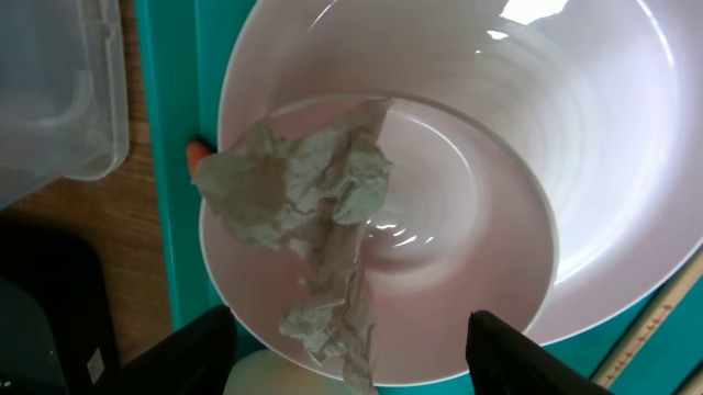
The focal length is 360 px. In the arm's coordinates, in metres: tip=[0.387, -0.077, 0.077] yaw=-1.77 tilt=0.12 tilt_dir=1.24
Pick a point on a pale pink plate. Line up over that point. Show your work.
Pale pink plate: pixel (593, 165)
Where the gripper would land: (365, 233)
Offset right in the picture ≈ 0.088 m
Offset up in the picture ≈ 0.025 m
Picture right, in the arm's axes = (cos(yaw), sin(yaw)) = (cos(-1.77), sin(-1.77)) = (-0.198, -0.980)
Picture up, in the arm's axes = (-sin(yaw), cos(yaw)) = (0.980, -0.198)
Move = offset right × picture right + offset up × picture up = 0.088 × (-0.198, -0.980) + 0.025 × (0.980, -0.198) = (0.007, -0.091) m
Target = tip + move = (0.387, -0.077) + (0.007, -0.091) = (0.394, -0.168) m
Distance to move = √(0.007² + (-0.091)²) = 0.091 m
Lined up already (within 0.02 m)? 0.091 ≥ 0.02, so no
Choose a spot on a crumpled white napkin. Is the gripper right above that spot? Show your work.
Crumpled white napkin: pixel (302, 198)
Where the gripper would land: (365, 233)
Offset right in the picture ≈ -0.019 m
Offset up in the picture ≈ 0.023 m
Picture right, in the arm's axes = (cos(yaw), sin(yaw)) = (cos(-1.77), sin(-1.77)) = (-0.198, -0.980)
Picture up, in the arm's axes = (-sin(yaw), cos(yaw)) = (0.980, -0.198)
Move = offset right × picture right + offset up × picture up = -0.019 × (-0.198, -0.980) + 0.023 × (0.980, -0.198) = (0.026, 0.014) m
Target = tip + move = (0.387, -0.077) + (0.026, 0.014) = (0.413, -0.063) m
Distance to move = √(0.026² + 0.014²) = 0.030 m
Lined up (within 0.02 m)? 0.030 ≥ 0.02, so no
